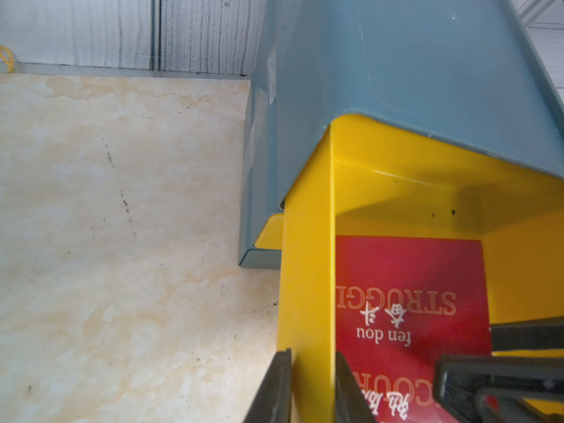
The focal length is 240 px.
the red postcards depth estimate = 13.3 centimeters.
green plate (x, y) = Not in frame.
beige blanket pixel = Not found.
